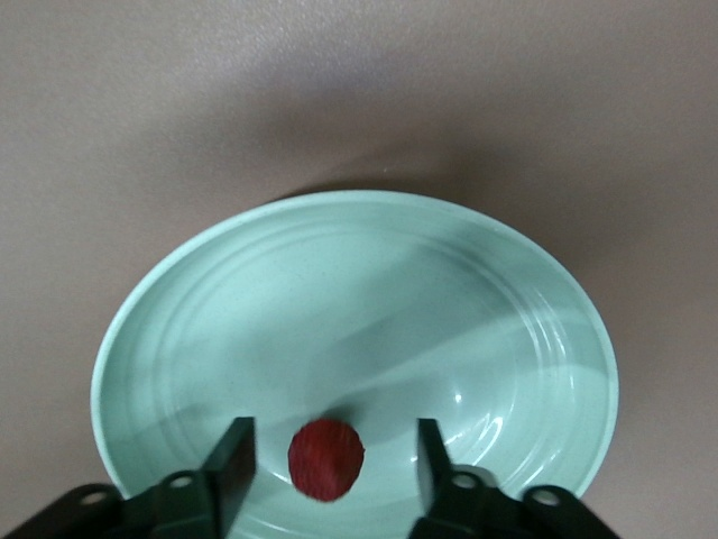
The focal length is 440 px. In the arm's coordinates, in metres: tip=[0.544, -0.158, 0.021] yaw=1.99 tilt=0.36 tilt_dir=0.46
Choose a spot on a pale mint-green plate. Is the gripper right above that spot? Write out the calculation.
Pale mint-green plate: at (383, 309)
Spot straight below the gripper: (337, 397)
Gap right in the picture ≈ 0.020 m
Gap up in the picture ≈ 0.042 m
Picture right, in the arm's axes = (cos(yaw), sin(yaw)) = (cos(1.99), sin(1.99)) = (-0.407, 0.913)
Picture up, in the arm's axes = (-sin(yaw), cos(yaw)) = (-0.913, -0.407)
Move = gap right · picture right + gap up · picture up = 0.020 · (-0.407, 0.913) + 0.042 · (-0.913, -0.407) = (-0.046, 0.001) m
Goal = tip + move = (0.544, -0.158) + (-0.046, 0.001) = (0.498, -0.157) m
Length of the move = √((-0.046)² + 0.001²) = 0.046 m
Lined up (within 0.02 m)? 0.046 ≥ 0.02, so no
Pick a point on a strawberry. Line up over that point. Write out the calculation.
Strawberry: at (325, 454)
Spot straight below the gripper: (337, 397)
Gap right in the picture ≈ -0.004 m
Gap up in the picture ≈ -0.008 m
Picture right, in the arm's axes = (cos(yaw), sin(yaw)) = (cos(1.99), sin(1.99)) = (-0.407, 0.913)
Picture up, in the arm's axes = (-sin(yaw), cos(yaw)) = (-0.913, -0.407)
Move = gap right · picture right + gap up · picture up = -0.004 · (-0.407, 0.913) + (-0.008) · (-0.913, -0.407) = (0.009, 0.000) m
Goal = tip + move = (0.544, -0.158) + (0.009, 0.000) = (0.553, -0.158) m
Length of the move = √(0.009² + 0.000²) = 0.009 m
Lined up already (within 0.02 m)? 0.009 < 0.02, so yes
